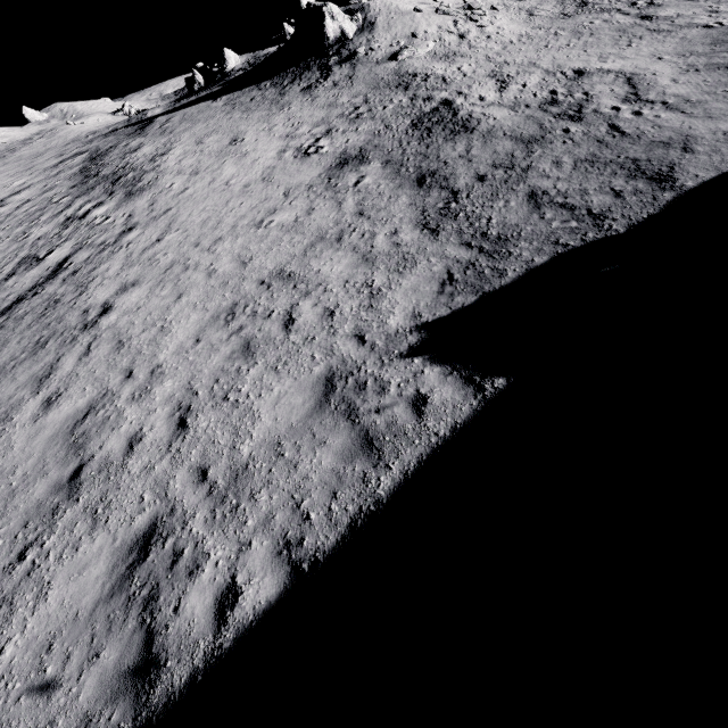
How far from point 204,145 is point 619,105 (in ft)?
65.7

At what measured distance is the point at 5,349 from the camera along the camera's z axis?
10797 mm

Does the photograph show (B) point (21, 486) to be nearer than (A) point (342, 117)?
Yes

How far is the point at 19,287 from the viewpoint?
43.9ft

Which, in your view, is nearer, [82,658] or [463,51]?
[82,658]

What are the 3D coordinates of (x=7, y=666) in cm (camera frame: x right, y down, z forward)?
(-497, 421, 507)

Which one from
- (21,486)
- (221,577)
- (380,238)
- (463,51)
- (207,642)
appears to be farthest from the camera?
(463,51)

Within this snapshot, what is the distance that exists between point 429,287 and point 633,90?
13463 millimetres

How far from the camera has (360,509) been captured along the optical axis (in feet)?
17.8

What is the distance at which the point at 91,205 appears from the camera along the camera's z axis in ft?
57.8

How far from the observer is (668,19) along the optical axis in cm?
1858

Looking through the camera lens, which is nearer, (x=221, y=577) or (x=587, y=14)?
(x=221, y=577)

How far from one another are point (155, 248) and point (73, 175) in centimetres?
1479

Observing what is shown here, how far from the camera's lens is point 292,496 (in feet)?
19.2

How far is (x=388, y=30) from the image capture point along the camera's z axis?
2614 centimetres

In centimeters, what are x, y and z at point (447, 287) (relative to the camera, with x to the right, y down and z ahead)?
(201, -184, 873)

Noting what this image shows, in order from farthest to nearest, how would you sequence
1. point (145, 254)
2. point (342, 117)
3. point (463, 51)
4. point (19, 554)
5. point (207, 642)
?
point (463, 51), point (342, 117), point (145, 254), point (19, 554), point (207, 642)

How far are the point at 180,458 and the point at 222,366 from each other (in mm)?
2319

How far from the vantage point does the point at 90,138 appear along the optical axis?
107 ft

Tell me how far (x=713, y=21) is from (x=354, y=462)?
2661 cm

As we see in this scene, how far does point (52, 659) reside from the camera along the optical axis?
4996mm

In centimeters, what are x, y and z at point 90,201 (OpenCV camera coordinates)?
(-1350, -800, 1797)

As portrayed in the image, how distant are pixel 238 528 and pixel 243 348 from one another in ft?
14.2
